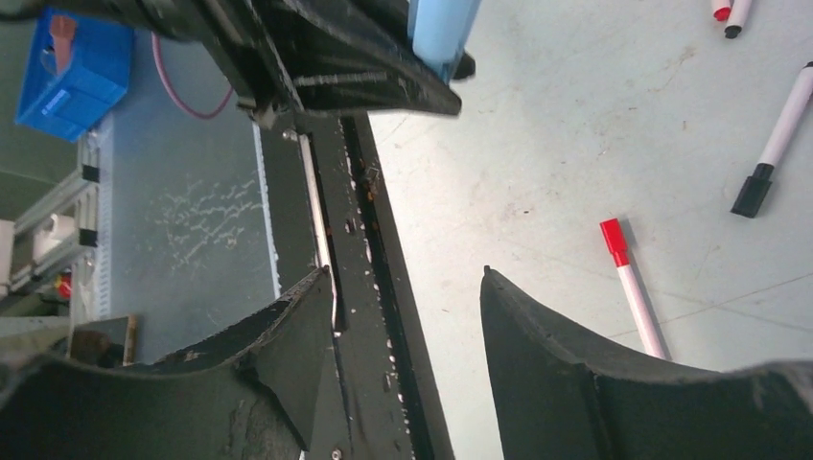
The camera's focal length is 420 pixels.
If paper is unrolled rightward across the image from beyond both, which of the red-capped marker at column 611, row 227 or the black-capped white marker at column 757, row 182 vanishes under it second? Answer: The black-capped white marker
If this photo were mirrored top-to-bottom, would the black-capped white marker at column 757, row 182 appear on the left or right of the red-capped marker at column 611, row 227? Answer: Right
